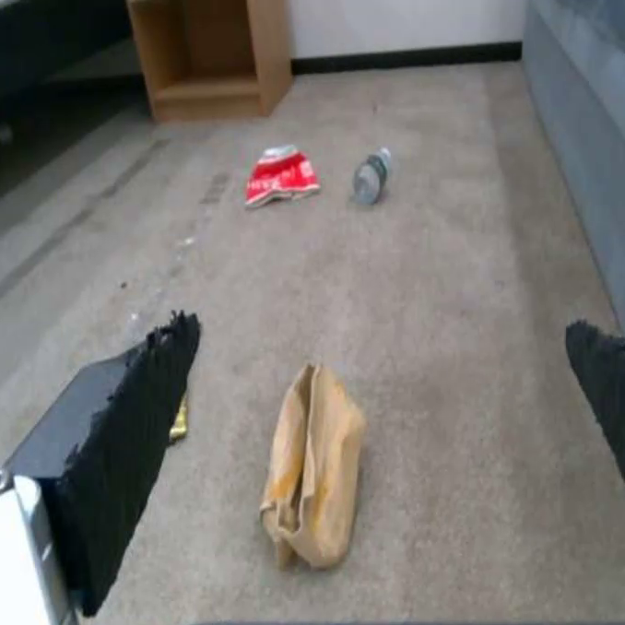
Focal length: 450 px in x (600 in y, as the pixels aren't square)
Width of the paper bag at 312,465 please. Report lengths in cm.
9.4 cm
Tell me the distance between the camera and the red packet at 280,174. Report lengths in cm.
100.9 cm
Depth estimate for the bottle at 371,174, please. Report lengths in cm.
92.0 cm
